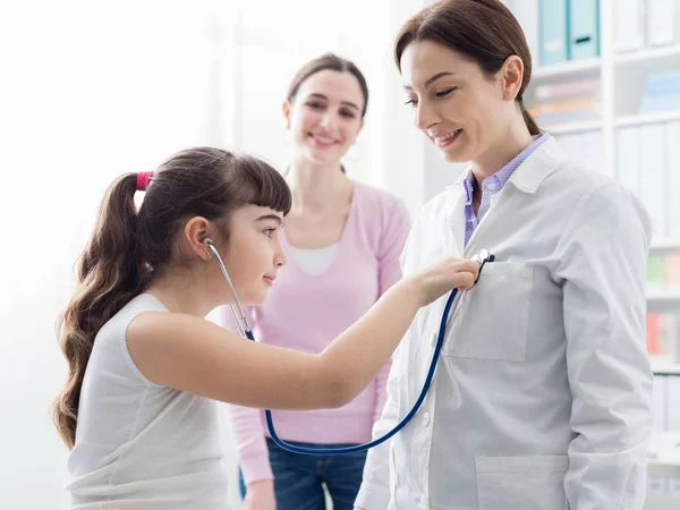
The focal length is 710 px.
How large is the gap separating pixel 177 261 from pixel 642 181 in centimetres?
201

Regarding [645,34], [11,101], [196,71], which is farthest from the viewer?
[645,34]

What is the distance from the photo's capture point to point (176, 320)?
106cm

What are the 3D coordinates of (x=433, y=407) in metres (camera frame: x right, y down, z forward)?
(0.16, 0.26, 1.22)

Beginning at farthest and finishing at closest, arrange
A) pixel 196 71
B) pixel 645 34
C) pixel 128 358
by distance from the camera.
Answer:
pixel 645 34 → pixel 196 71 → pixel 128 358

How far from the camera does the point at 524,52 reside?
4.25 ft

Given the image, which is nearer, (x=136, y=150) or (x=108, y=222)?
(x=108, y=222)

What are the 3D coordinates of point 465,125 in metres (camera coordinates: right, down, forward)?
(0.22, -0.23, 1.24)

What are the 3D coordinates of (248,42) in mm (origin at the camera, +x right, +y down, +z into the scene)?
(-311, -725, 2424)

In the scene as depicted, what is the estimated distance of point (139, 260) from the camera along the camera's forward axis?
123cm

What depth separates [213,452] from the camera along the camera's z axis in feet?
3.82

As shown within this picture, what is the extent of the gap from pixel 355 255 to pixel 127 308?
2.87 feet

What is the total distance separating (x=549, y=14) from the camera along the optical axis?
2.88m

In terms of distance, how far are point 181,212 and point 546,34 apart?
7.26ft

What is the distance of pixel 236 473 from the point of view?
2.32m

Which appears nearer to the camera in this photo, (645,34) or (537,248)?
(537,248)

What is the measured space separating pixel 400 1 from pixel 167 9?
1118 mm

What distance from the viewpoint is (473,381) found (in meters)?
1.19

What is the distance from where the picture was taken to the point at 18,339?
70.4 inches

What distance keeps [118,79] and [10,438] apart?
3.30ft

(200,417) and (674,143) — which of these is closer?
(200,417)

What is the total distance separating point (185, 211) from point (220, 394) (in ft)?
1.10

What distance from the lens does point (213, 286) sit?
122 centimetres
